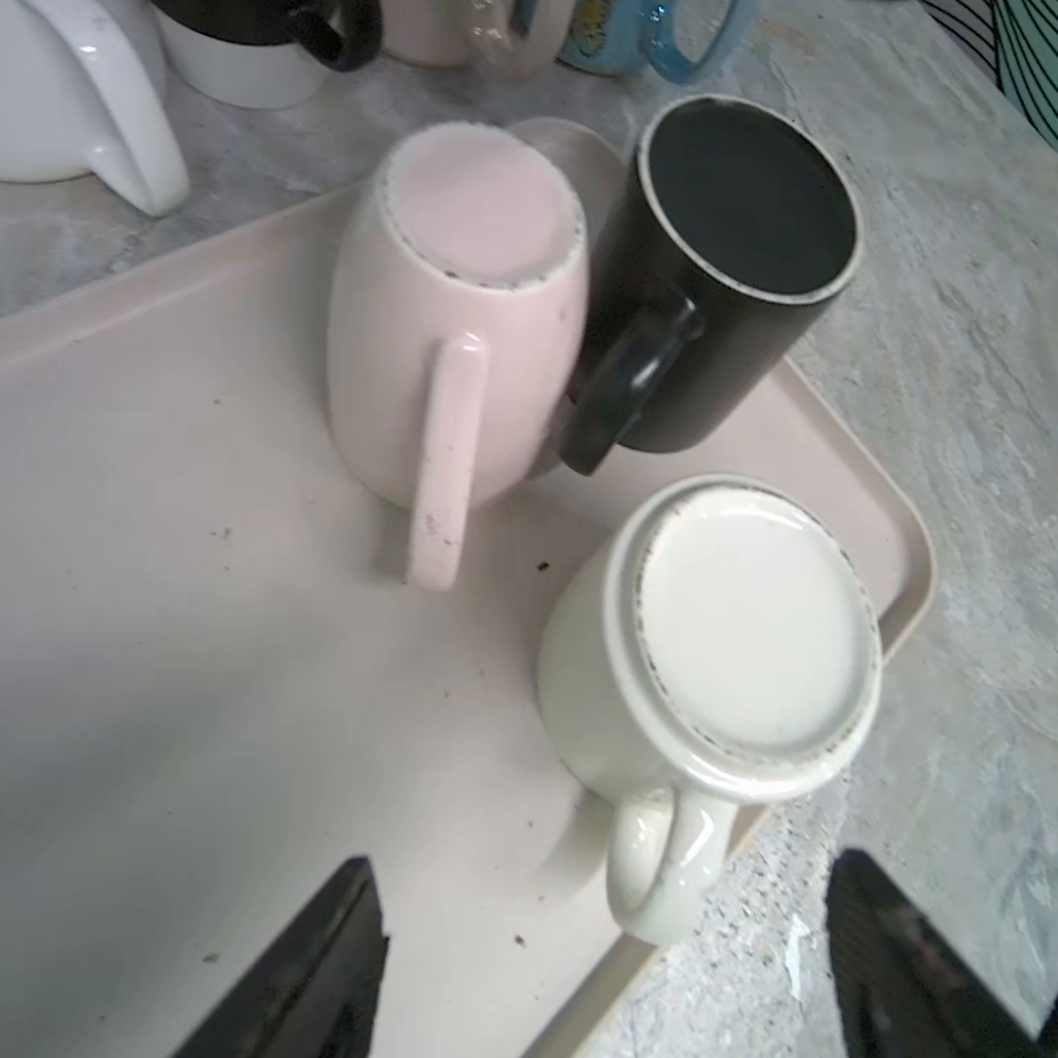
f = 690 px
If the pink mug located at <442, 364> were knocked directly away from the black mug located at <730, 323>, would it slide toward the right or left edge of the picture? Left.
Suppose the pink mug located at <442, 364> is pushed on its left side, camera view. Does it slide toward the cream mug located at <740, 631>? Yes.
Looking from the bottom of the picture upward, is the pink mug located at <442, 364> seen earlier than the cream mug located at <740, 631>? No.
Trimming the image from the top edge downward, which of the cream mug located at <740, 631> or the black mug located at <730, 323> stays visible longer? The cream mug.
